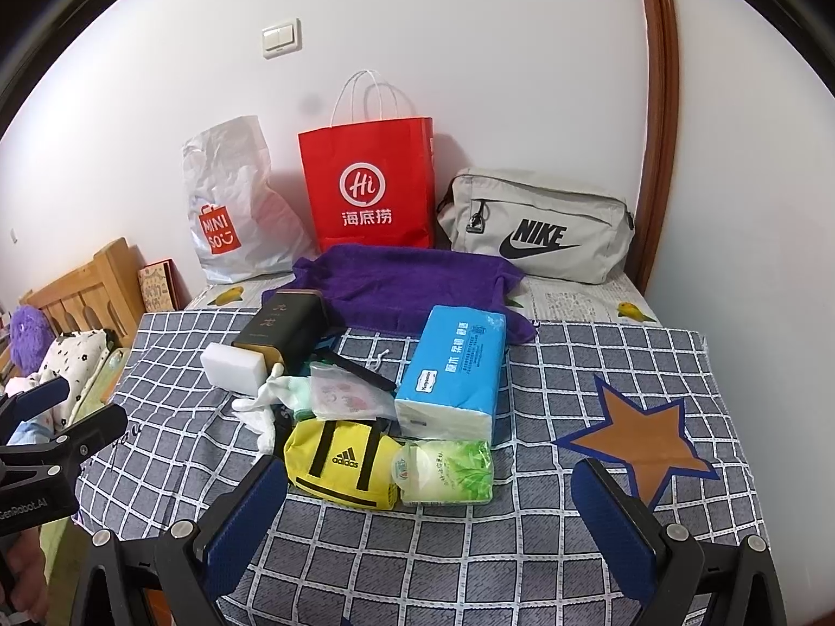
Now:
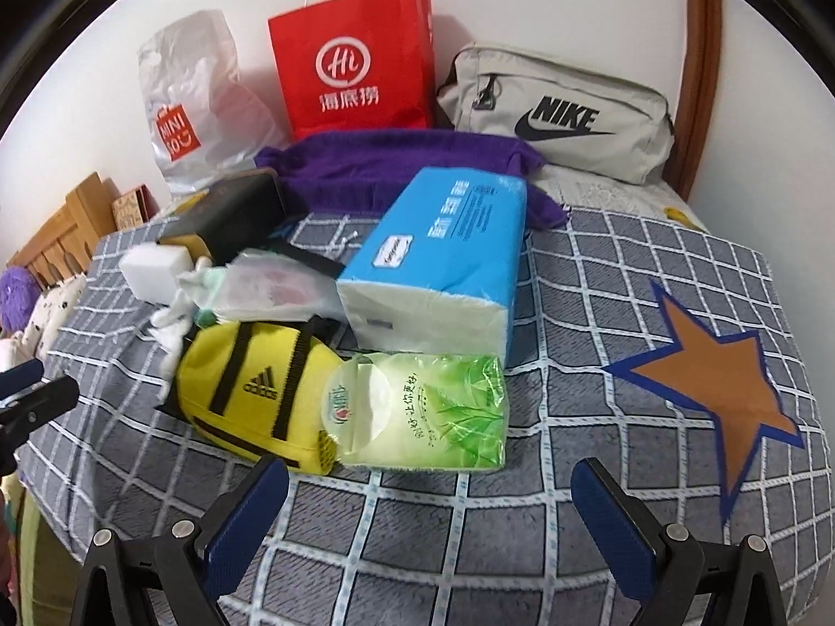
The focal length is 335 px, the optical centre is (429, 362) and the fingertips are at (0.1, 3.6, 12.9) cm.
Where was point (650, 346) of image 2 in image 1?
[587, 425]
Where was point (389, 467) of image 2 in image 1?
[430, 502]
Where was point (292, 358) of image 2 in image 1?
[367, 443]
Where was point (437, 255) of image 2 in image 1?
[452, 384]
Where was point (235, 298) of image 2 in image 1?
[323, 404]
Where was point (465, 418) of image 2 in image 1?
[470, 474]
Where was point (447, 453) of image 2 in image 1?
[461, 493]
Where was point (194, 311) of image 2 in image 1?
[277, 404]
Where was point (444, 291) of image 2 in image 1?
[457, 407]
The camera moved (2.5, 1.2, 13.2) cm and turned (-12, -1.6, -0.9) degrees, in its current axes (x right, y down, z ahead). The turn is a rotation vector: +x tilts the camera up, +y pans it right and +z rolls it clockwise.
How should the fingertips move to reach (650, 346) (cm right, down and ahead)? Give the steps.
In image 1: (587, 425)
Lens distortion: too large to triangulate
Depth ~ 19.1 cm
Right of the camera ~ 15.0 cm
Down from the camera ~ -1.1 cm
Offset = (right, down, depth) - fingertips = (15.0, -1.1, 19.1) - (0.1, 3.6, 12.9) = (14.9, -4.7, 6.2) cm
Is that point where the fingertips would close? no
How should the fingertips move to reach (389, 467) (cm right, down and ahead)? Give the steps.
In image 1: (430, 502)
Lens distortion: small
Without the rotation = (430, 502) rotated by (12, 1.6, 0.9) degrees = (438, 425)
Disparity in x = 438 - 389 = 49 px
Pixels from centre = 438 - 429 = 9 px
Depth = (focal length * move right - pixels from centre * move ahead) / disparity = (335 * 2.5 - 9 * 13.2) / 49 = (837.5 - 118.8) / 49 = 718.7 / 49 = 14.7 cm
Right of the camera ~ -1.8 cm
Down from the camera ~ 4.8 cm
Offset = (right, down, depth) - fingertips = (-1.8, 4.8, 14.7) - (0.1, 3.6, 12.9) = (-1.9, 1.2, 1.8) cm
Is that point where the fingertips would close? maybe
